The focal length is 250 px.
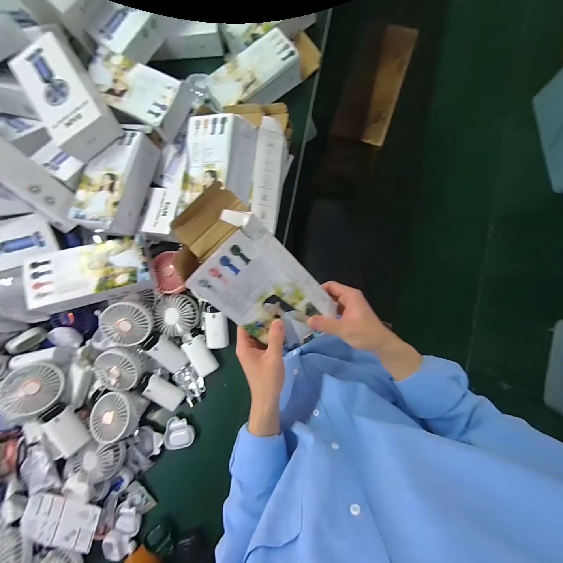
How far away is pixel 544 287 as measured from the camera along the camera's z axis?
1.264 meters

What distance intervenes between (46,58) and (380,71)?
2.606 feet

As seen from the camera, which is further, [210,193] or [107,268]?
[107,268]

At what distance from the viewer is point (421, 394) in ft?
1.301

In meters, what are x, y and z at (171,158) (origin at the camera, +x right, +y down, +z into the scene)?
(-0.227, -0.255, 0.526)

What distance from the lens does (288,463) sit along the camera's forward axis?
361 millimetres

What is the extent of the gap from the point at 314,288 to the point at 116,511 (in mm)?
631

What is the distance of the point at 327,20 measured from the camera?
559mm

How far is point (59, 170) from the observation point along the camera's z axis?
474 millimetres

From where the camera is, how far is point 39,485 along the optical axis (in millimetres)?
493

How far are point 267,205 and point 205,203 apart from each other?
168mm

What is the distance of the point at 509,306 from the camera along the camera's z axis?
1.426 meters

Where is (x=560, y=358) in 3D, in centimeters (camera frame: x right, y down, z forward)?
(114.3, 31.6, 103.9)

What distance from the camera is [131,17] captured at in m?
0.481

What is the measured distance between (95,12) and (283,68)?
0.359m

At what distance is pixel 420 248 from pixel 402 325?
1.316 feet

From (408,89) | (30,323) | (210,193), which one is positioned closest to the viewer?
(210,193)

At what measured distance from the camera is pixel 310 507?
0.899 feet

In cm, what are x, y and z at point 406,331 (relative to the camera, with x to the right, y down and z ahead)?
(63.1, 25.1, 128.4)

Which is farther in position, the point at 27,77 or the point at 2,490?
the point at 2,490

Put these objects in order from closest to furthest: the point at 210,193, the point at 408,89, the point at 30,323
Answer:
the point at 210,193 → the point at 30,323 → the point at 408,89

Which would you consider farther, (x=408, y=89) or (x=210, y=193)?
(x=408, y=89)

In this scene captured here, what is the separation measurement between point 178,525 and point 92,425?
0.909 ft
